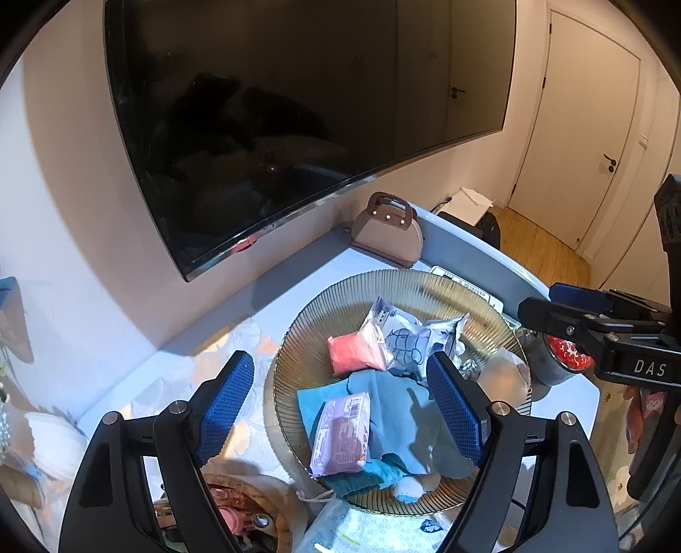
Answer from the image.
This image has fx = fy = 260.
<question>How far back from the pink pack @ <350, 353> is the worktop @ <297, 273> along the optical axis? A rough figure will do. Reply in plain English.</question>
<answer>The gap is 141 mm.</answer>
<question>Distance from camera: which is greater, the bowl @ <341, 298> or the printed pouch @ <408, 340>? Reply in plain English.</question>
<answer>the bowl</answer>
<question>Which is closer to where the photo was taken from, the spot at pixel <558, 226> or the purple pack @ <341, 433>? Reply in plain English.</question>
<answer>The purple pack @ <341, 433>, it seems.</answer>
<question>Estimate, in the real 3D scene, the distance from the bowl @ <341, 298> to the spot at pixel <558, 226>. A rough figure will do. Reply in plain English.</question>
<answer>Around 2484 mm.</answer>
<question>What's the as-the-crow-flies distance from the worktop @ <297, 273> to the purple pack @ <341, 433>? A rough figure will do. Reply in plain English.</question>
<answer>Just about 261 mm.</answer>
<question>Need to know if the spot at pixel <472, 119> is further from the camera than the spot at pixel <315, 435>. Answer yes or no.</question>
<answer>Yes</answer>
